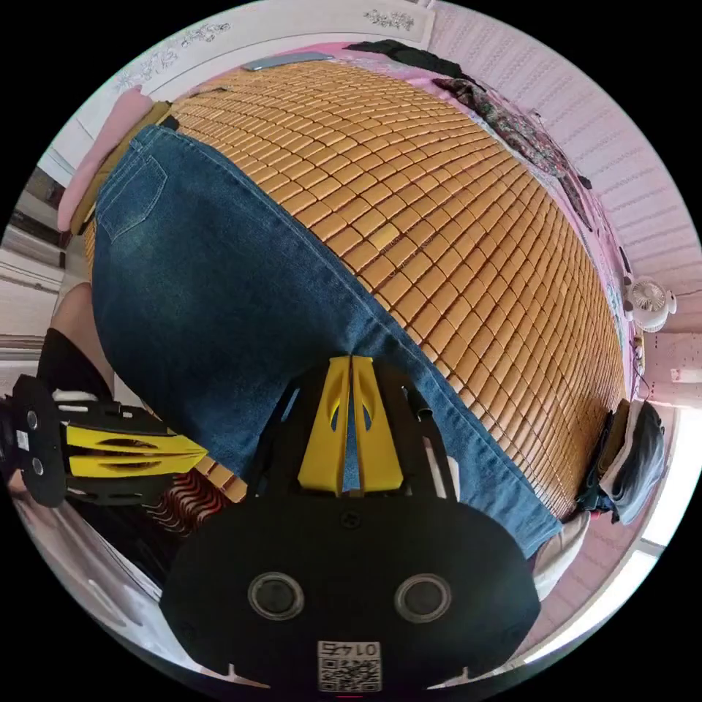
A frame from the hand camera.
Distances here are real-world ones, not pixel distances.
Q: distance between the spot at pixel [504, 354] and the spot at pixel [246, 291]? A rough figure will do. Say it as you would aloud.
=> twenty-four centimetres
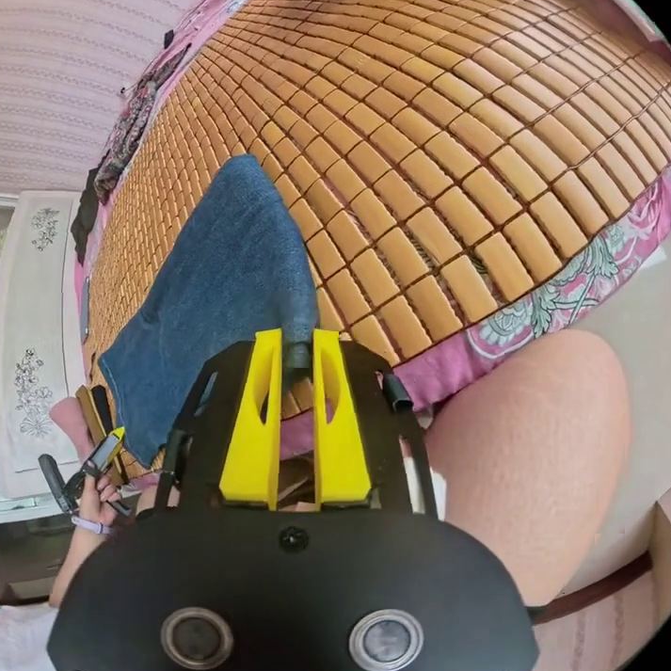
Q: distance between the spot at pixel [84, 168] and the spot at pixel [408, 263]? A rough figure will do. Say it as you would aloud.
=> two hundred fifty centimetres
